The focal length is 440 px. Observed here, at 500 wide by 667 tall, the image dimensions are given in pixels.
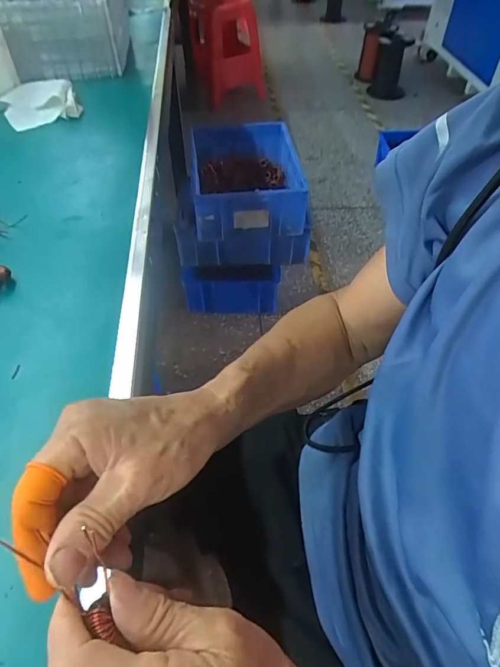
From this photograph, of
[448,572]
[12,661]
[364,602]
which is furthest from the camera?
[364,602]

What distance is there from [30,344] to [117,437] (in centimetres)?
22.7

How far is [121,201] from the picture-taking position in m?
0.559

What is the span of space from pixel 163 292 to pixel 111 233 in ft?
2.492

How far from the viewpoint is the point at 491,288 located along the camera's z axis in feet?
0.708

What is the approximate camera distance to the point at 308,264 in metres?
1.555

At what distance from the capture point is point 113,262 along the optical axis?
1.690 feet

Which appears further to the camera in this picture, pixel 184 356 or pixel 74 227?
pixel 184 356

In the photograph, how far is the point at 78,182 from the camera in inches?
22.88

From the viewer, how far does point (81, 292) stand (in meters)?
0.460

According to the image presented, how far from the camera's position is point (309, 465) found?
459 millimetres

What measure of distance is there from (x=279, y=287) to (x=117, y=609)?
122.2 cm

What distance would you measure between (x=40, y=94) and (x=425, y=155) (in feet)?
2.232

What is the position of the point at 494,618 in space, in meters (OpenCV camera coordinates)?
(0.125, 0.145, 0.224)

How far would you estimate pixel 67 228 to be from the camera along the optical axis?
525mm

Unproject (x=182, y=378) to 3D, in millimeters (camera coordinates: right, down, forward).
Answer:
(-194, 128, 1256)

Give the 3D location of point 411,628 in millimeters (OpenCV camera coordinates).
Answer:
(109, 200, 298)

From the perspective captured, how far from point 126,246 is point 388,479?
392mm

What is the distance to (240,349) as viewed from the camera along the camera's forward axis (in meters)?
1.337

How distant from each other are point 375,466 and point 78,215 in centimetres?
43.7

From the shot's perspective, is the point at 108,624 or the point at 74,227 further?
the point at 74,227

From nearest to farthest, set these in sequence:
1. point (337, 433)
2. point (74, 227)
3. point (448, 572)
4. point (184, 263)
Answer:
point (448, 572), point (337, 433), point (74, 227), point (184, 263)

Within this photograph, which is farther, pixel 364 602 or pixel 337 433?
pixel 337 433
